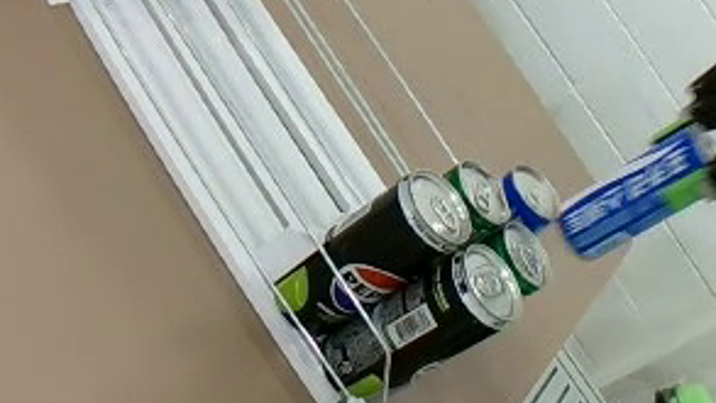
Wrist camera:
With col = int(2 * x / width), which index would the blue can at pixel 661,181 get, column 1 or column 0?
Column 1.
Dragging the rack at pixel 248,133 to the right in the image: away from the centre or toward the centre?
Toward the centre.
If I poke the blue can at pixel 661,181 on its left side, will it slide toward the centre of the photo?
No.
